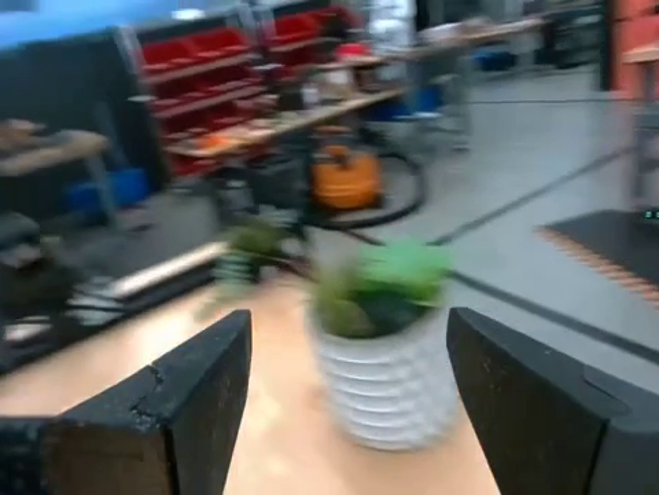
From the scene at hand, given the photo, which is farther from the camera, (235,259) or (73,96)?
(73,96)

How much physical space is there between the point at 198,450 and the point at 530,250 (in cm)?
240.0

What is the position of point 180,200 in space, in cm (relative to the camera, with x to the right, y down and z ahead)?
(-138.5, -43.8, 405.0)

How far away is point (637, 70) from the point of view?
2.218 metres

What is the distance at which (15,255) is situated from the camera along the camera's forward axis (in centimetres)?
58.6

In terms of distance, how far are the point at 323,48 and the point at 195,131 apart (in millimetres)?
1443

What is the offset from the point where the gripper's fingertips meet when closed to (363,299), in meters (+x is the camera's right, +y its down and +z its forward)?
(0.021, 0.021, 0.239)

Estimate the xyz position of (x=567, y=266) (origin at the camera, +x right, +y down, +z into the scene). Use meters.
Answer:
(1.070, 0.084, 2.053)

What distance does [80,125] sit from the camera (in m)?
3.506

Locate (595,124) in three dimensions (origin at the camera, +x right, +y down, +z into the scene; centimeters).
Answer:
(220.3, -102.2, 380.1)

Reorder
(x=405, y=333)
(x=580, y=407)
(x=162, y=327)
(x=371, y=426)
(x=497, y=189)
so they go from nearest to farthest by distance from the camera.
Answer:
(x=580, y=407) → (x=405, y=333) → (x=371, y=426) → (x=162, y=327) → (x=497, y=189)

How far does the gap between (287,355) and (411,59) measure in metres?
3.474

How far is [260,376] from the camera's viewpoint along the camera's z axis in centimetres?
52.2

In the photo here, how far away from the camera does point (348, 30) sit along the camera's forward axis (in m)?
4.230

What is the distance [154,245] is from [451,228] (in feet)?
6.928

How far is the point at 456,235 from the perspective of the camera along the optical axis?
2.552 metres

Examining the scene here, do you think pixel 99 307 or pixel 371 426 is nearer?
pixel 371 426

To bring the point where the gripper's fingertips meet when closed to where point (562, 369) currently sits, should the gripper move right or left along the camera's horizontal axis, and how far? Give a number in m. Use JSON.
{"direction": "right", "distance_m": 0.033}

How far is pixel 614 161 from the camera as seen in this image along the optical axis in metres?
3.024

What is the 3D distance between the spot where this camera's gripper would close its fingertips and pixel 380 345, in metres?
0.240

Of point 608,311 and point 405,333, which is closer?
point 405,333

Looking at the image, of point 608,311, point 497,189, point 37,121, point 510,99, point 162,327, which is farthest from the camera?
point 510,99

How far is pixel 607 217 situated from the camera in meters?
2.373

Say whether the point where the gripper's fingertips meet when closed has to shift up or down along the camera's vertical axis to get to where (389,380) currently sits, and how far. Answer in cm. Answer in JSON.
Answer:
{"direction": "down", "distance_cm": 8.5}

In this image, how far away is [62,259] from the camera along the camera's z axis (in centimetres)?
66.0

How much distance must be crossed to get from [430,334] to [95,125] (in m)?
3.939

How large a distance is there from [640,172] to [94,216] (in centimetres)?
354.0
